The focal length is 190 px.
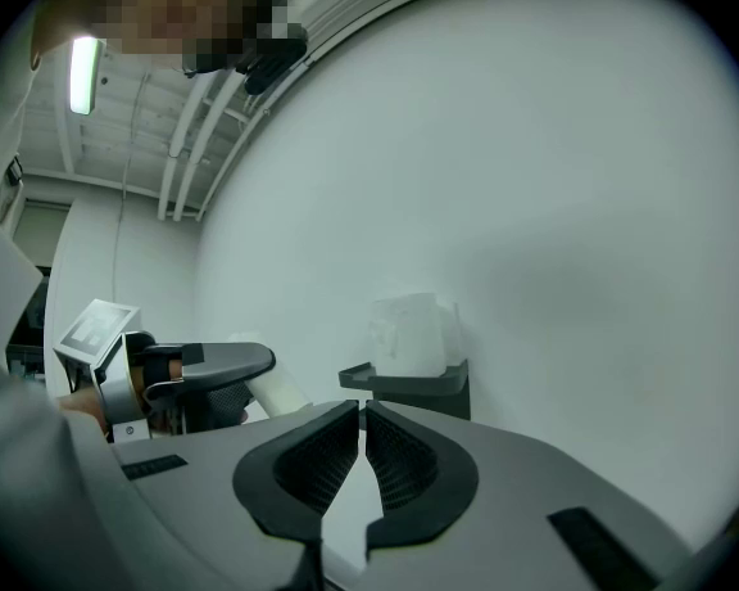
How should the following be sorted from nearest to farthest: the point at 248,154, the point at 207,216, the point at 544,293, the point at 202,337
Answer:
the point at 544,293, the point at 248,154, the point at 202,337, the point at 207,216

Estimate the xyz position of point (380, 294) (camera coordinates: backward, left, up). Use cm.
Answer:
(-33.3, -1.9, 0.1)

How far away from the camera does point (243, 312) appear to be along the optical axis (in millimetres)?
667

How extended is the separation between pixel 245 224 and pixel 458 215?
2.836 feet

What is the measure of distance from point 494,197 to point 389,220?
0.176 meters

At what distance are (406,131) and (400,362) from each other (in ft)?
1.428

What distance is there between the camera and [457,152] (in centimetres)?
27.2

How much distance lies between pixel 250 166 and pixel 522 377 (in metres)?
1.369

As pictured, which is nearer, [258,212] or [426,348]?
[426,348]

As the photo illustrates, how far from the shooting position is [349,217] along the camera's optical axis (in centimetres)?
39.3

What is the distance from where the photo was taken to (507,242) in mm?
229

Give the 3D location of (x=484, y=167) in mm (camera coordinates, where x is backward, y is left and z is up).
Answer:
(-248, -179, 200)

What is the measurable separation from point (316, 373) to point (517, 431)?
1.264 feet

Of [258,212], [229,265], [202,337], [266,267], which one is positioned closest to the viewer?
[266,267]

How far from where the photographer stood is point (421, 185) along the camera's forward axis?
30.7 cm

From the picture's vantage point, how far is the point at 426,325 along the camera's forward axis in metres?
0.224

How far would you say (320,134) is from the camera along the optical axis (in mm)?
509

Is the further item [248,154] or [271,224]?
[248,154]

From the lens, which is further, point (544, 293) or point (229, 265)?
point (229, 265)

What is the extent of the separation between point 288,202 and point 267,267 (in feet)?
0.712

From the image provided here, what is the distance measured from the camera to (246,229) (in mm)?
736

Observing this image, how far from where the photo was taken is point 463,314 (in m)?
0.255

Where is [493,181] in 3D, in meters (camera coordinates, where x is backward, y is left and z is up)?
(-0.240, -0.185, 0.171)
